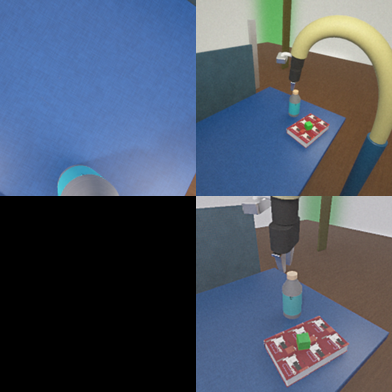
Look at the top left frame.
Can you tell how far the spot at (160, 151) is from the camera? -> 33 centimetres
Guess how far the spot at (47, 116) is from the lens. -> 31 centimetres
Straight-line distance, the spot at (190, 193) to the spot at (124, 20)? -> 116 centimetres
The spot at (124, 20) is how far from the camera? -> 36 centimetres
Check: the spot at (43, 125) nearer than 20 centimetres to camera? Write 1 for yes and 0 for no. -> 0
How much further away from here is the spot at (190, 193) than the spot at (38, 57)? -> 85 centimetres
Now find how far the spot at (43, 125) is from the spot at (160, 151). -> 18 centimetres
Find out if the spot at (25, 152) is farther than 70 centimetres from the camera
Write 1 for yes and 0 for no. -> 0
